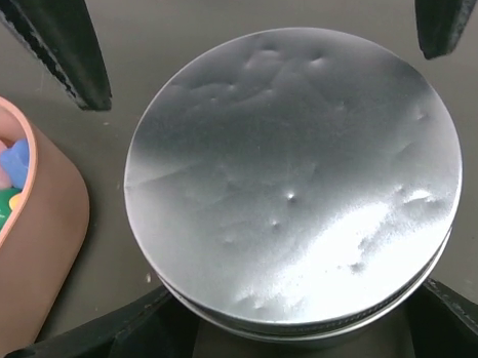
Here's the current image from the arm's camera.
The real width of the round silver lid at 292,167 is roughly 80 millimetres.
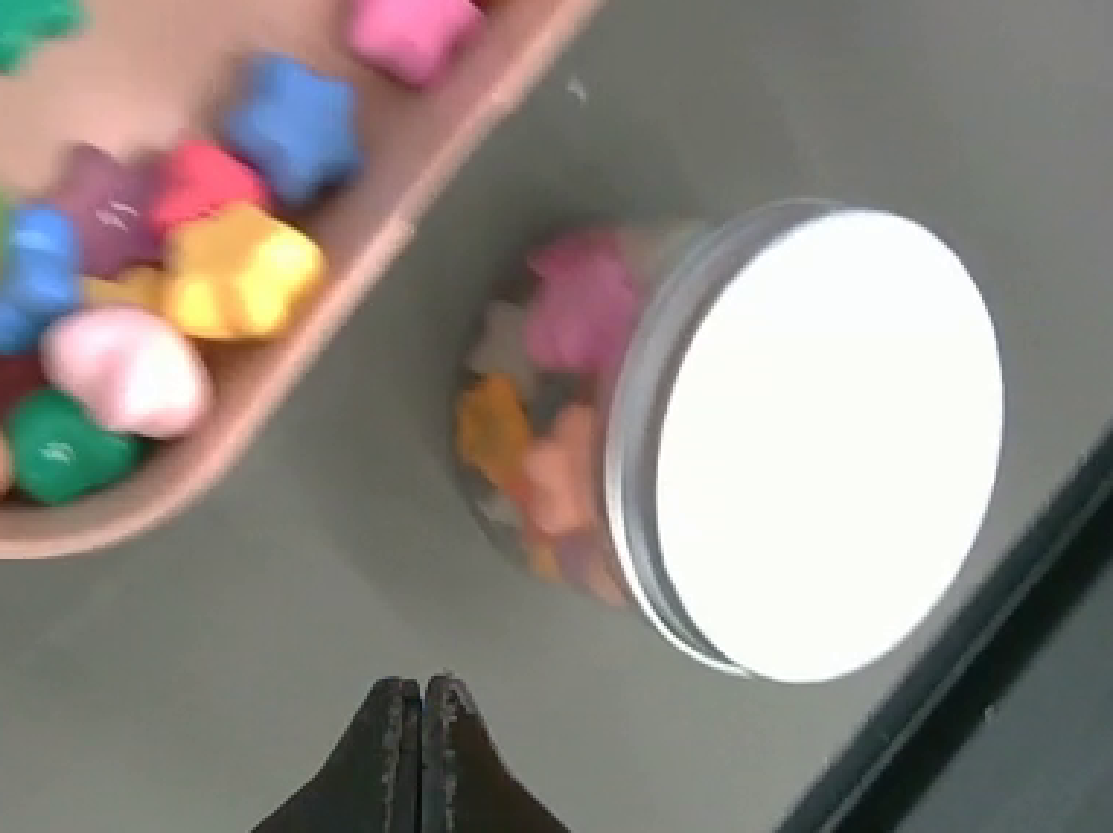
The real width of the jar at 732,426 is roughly 104 millimetres.
